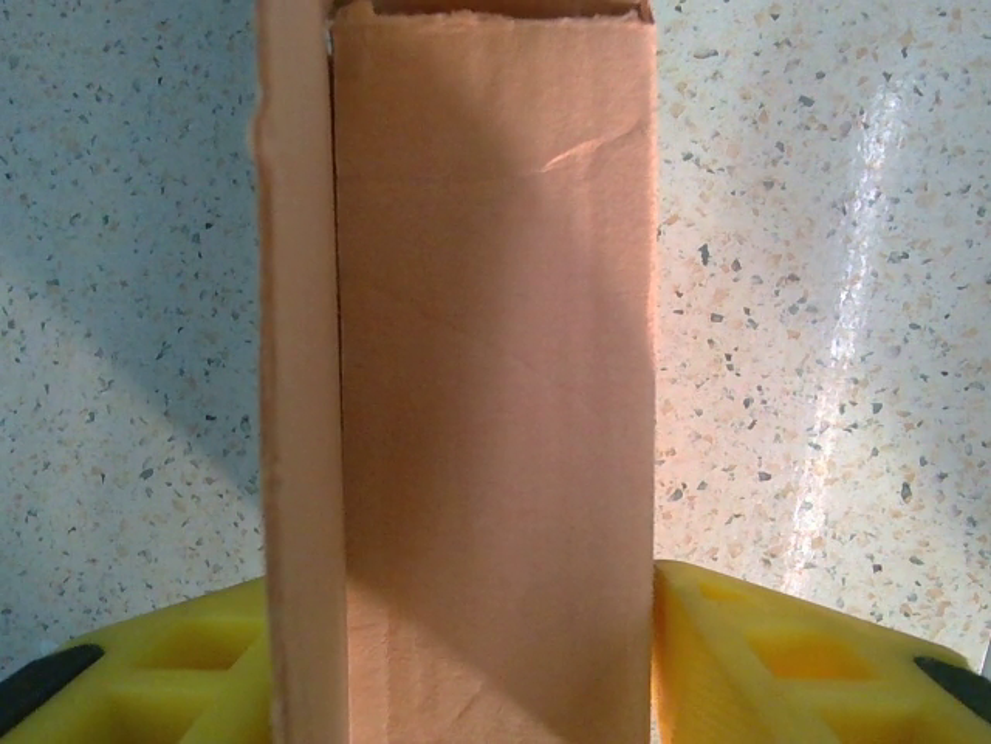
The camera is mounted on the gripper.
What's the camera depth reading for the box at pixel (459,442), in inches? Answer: It's about 2.9 inches away.
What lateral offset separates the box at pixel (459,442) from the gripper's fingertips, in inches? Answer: About 0.2 inches left, I think.
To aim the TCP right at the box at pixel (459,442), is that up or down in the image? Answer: Up, in its own frame.
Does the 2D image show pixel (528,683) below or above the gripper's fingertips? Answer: Pixel (528,683) appears below the gripper's fingertips in the 2D image.
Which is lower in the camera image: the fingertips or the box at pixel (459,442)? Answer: The fingertips are lower in the camera image.
